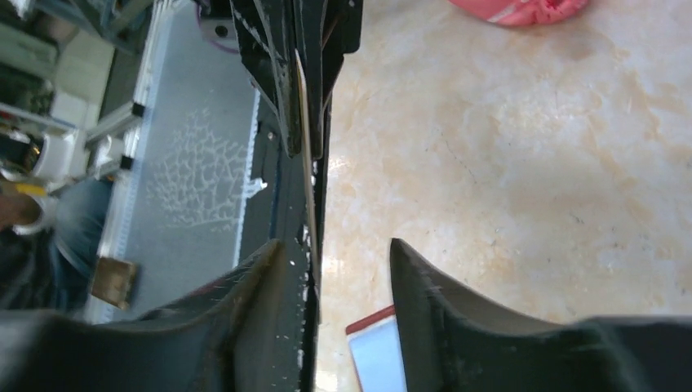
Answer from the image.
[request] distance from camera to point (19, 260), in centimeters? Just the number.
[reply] 92.3
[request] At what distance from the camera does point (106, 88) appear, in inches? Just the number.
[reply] 151.3
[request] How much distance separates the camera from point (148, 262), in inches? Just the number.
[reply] 23.0
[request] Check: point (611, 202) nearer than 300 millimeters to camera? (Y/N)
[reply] Y
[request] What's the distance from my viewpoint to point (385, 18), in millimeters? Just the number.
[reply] 396
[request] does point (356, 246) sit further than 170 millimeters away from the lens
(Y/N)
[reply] Y
